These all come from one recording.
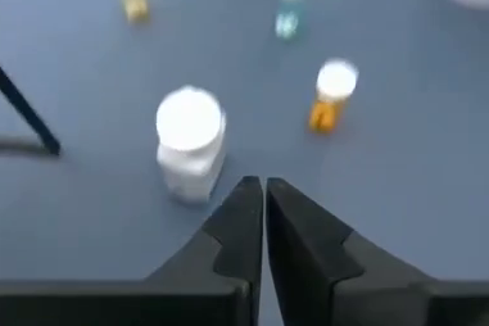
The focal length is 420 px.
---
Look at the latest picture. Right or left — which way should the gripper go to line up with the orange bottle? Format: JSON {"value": "right"}
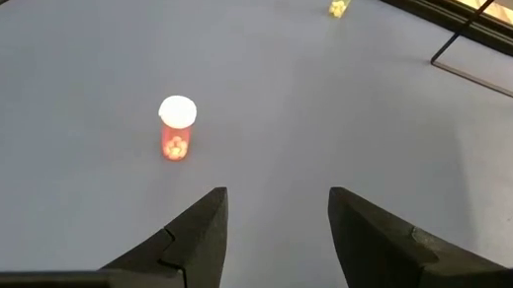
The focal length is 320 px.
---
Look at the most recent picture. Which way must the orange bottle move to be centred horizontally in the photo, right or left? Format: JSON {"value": "right"}
